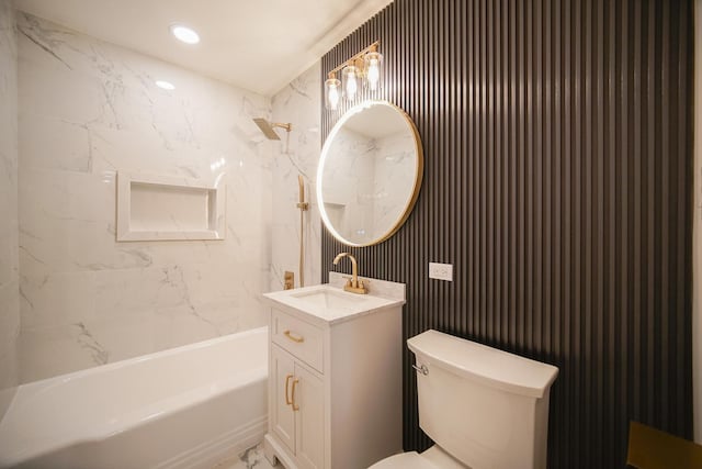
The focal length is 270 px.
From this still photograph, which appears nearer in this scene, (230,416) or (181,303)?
(230,416)

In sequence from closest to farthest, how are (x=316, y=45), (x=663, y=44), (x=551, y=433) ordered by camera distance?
1. (x=663, y=44)
2. (x=551, y=433)
3. (x=316, y=45)

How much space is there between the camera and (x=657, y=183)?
0.82 metres

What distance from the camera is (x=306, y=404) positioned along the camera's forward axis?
129 centimetres

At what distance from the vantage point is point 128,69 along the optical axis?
1973 millimetres

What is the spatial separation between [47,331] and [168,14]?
2103 mm

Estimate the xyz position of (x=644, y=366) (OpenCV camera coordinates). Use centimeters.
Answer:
(90, 40, 84)

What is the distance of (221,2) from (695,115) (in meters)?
2.15

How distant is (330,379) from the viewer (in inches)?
45.5

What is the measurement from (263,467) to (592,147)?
7.09ft

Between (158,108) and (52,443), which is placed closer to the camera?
(52,443)

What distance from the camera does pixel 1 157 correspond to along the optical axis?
1.38 m

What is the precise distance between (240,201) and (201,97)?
91 centimetres

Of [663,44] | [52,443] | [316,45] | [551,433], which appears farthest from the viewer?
[316,45]

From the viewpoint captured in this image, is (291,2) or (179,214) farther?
(179,214)

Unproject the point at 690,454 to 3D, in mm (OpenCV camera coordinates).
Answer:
(889, 574, 711)

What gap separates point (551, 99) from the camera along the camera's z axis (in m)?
1.00

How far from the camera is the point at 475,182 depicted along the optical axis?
3.93ft

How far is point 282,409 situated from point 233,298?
1.29 m

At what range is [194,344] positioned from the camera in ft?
7.38

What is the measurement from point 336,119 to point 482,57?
98 cm

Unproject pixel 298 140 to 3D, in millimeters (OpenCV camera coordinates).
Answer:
(-443, -802, 2309)

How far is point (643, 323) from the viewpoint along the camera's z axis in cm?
84
